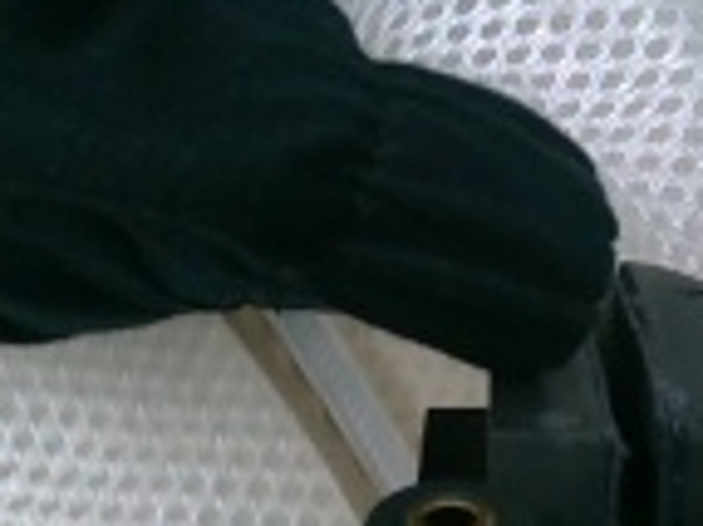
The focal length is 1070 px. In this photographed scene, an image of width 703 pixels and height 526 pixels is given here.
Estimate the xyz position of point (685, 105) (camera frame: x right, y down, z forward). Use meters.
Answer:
(0.044, -0.021, 0.135)

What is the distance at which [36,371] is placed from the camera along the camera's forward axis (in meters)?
0.14

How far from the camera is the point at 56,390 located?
0.13 metres

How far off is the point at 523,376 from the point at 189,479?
5.1 cm

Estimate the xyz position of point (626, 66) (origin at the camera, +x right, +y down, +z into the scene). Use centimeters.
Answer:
(3.6, -2.6, 13.5)

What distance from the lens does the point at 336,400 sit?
0.13m

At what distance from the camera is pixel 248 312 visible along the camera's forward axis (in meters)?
0.13

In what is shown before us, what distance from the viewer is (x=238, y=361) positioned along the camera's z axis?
0.13 metres

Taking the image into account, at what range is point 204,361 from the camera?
0.13 meters

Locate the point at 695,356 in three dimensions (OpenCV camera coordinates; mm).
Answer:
(29, 8, 87)

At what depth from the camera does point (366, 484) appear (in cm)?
12.5

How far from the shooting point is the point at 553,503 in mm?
79

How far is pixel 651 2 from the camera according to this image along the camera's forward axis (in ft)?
0.45
